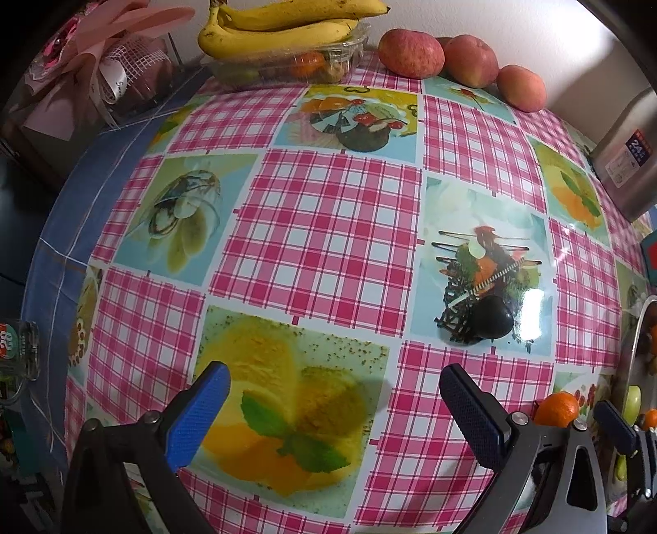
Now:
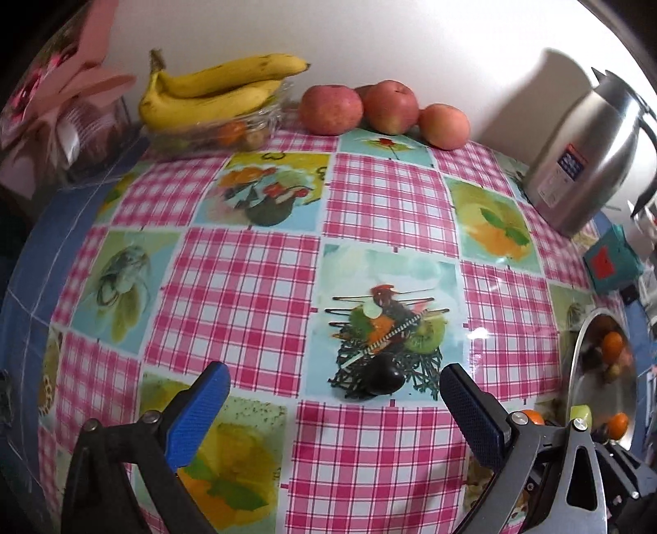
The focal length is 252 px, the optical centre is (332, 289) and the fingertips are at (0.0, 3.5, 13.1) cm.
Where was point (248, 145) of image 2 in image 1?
[328, 77]
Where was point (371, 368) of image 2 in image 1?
[478, 309]
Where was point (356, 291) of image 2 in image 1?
[461, 228]
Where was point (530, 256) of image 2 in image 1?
[601, 228]
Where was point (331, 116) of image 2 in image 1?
[416, 58]
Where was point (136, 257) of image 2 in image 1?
[202, 180]
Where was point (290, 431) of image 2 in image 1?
[390, 376]
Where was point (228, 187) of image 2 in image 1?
[312, 112]
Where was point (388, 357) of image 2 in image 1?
[498, 299]
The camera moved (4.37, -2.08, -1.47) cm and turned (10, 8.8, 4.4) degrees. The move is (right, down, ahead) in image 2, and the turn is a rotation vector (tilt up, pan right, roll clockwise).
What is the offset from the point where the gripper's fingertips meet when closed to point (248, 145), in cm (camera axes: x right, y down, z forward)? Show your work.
Same point in image 1: (328, 77)
Lens distortion: too large to triangulate
Estimated depth ~ 24.5 cm
Right of the camera ~ -9.7 cm
Down from the camera ~ -16.5 cm
Offset = (right, down, depth) - fingertips = (-9.7, -16.5, 24.5) - (0.0, 3.5, 13.1) = (-9.7, -20.0, 11.4) cm
Between the fingers? no
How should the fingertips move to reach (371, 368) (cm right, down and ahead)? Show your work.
Same point in image 1: (478, 309)
Lens distortion: too large to triangulate
Estimated depth ~ 14.7 cm
Right of the camera ~ 2.4 cm
Down from the camera ~ 4.8 cm
Offset = (right, down, depth) - fingertips = (2.4, 4.8, 14.7) - (0.0, 3.5, 13.1) = (2.4, 1.3, 1.6) cm
Between the fingers? maybe
